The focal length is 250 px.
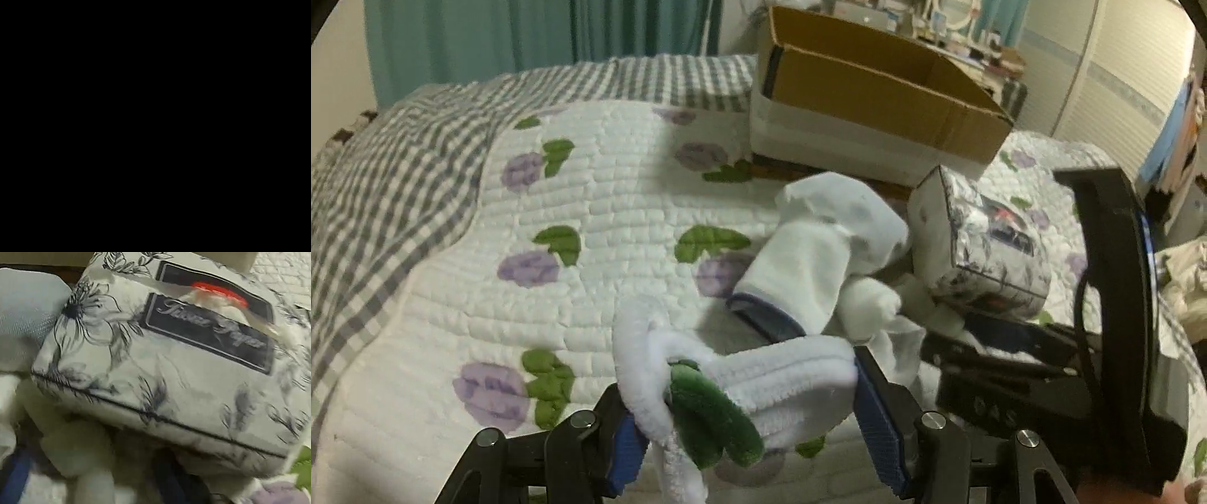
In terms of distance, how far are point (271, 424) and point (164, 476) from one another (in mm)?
48

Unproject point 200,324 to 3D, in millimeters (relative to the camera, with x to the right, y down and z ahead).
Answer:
(16, -19, 86)

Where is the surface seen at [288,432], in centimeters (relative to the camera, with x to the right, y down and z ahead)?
(5.1, 1.9, 8.3)

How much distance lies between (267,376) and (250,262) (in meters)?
0.113

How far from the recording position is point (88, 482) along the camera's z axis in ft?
0.318

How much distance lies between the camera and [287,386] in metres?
0.086

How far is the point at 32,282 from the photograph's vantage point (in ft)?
0.396

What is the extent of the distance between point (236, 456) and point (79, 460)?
6.5cm

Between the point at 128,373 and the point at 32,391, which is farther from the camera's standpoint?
the point at 32,391

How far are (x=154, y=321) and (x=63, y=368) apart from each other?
1.37 inches

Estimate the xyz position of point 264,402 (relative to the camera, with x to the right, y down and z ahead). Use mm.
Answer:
(40, 8, 84)

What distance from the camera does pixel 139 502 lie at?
0.105m

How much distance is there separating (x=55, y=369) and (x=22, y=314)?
5.2 cm

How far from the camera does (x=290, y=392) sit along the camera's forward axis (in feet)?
0.281

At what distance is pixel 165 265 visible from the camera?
9.5cm

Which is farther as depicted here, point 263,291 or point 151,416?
point 263,291

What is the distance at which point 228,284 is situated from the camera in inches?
3.75

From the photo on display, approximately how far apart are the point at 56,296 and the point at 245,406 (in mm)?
110

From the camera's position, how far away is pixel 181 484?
86mm

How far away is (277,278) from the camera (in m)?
0.232
